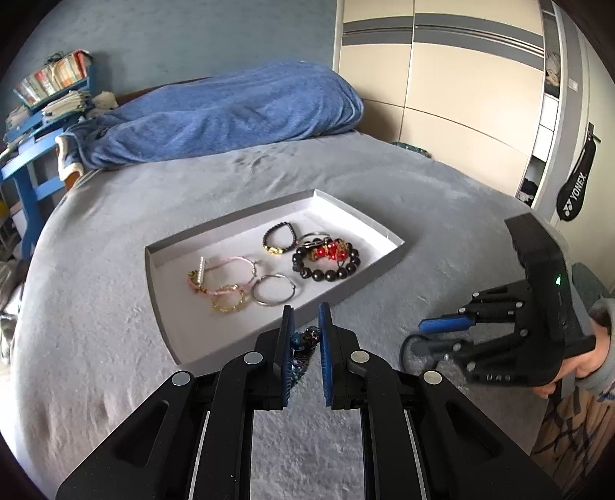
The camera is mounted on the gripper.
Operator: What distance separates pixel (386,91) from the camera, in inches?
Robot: Around 52.2 inches.
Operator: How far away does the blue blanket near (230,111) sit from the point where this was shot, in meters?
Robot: Around 0.791 meters.
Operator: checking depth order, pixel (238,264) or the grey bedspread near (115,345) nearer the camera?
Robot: The grey bedspread near (115,345).
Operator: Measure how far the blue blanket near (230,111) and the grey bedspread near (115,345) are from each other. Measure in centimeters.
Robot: Around 91.6 centimeters.
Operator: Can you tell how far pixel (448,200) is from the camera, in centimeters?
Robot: Around 49.6 centimeters.
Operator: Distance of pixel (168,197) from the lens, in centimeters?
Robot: Around 44.9 centimeters.
